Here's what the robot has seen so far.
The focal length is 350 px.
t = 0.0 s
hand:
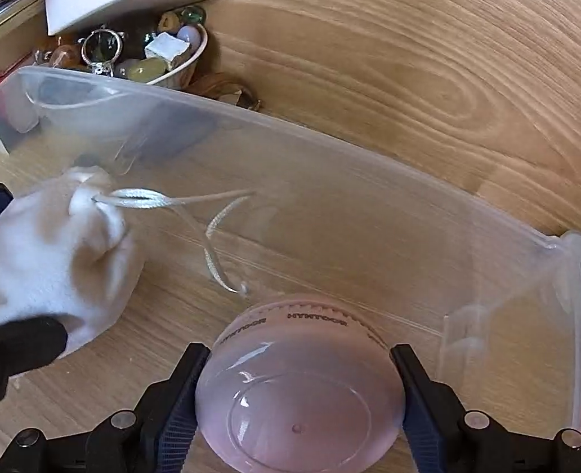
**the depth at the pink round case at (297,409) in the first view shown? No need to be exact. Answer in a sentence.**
By my estimate, the pink round case at (297,409) in the first view shown is 84 mm from the camera.

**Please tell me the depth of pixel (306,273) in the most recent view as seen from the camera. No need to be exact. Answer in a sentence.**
The z-distance from the camera to pixel (306,273) in the most recent view is 160 mm.

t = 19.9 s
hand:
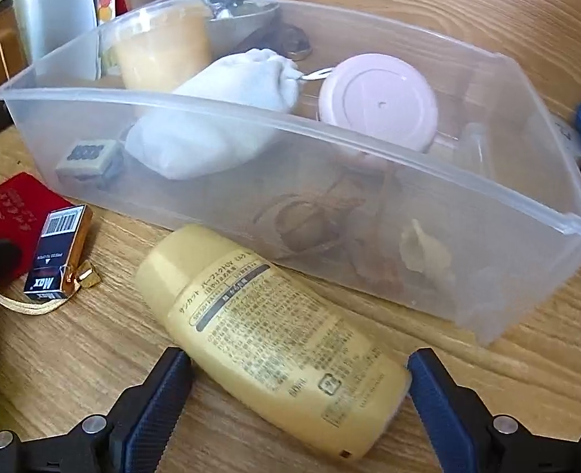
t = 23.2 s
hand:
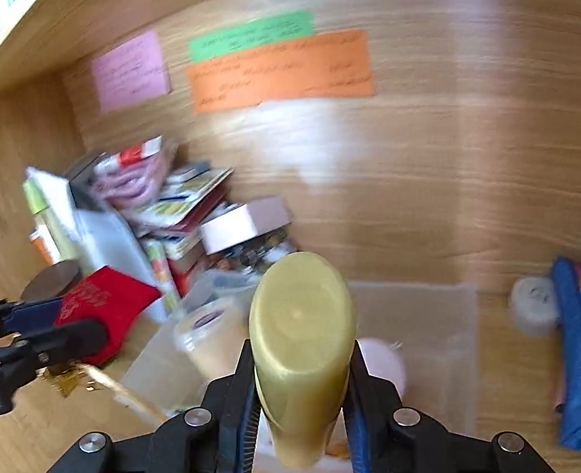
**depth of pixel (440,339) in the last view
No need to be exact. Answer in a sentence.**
Pixel (440,339) in the last view appears at a camera distance of 283 mm.

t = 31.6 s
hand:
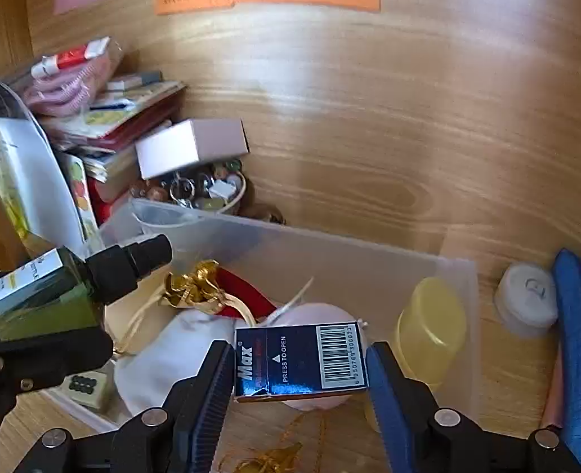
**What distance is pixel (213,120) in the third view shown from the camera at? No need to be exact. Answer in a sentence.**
The distance from the camera to pixel (213,120) in the third view shown comes out to 379 mm.

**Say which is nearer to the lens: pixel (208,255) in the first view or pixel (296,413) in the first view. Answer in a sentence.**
For pixel (208,255) in the first view versus pixel (296,413) in the first view, closer to the camera is pixel (296,413) in the first view.

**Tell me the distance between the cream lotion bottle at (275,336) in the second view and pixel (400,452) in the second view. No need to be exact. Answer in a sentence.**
The actual distance between the cream lotion bottle at (275,336) in the second view and pixel (400,452) in the second view is close to 63 mm.

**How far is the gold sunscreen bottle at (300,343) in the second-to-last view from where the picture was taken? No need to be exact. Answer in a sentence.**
The range from the camera to the gold sunscreen bottle at (300,343) in the second-to-last view is 74 mm.

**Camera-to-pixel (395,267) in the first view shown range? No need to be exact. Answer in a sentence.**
The distance between the lens and pixel (395,267) in the first view shown is 143 mm.

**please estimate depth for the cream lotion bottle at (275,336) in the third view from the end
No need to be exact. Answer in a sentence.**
The picture puts the cream lotion bottle at (275,336) in the third view from the end at a depth of 103 mm.

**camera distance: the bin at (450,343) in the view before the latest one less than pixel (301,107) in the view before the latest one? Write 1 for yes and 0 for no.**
1

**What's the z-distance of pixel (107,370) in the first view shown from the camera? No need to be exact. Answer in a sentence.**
The camera depth at pixel (107,370) in the first view shown is 125 mm.

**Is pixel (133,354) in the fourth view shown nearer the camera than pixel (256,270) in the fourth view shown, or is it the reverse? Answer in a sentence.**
Of the two, pixel (133,354) in the fourth view shown and pixel (256,270) in the fourth view shown, the one nearest the camera is pixel (133,354) in the fourth view shown.

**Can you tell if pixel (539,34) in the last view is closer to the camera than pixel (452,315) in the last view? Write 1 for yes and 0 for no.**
0

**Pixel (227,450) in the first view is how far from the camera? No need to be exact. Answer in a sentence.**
The camera is separated from pixel (227,450) in the first view by 86 mm.

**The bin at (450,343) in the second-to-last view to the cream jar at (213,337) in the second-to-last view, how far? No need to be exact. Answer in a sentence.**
Measured point to point, the bin at (450,343) in the second-to-last view and the cream jar at (213,337) in the second-to-last view are 206 mm apart.

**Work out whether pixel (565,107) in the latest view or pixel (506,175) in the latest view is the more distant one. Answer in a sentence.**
Of the two, pixel (565,107) in the latest view and pixel (506,175) in the latest view, the farther is pixel (506,175) in the latest view.

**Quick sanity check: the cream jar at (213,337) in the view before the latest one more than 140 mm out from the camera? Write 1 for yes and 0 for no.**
1

